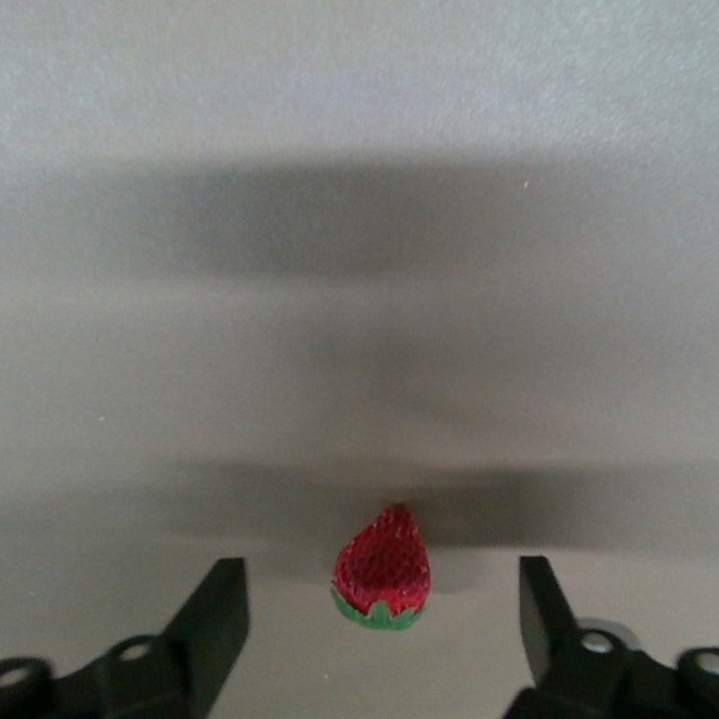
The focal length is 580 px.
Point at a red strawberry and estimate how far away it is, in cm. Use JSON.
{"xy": [382, 575], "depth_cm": 17.3}
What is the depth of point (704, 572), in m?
0.18
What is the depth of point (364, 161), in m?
0.15
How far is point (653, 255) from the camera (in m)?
0.15
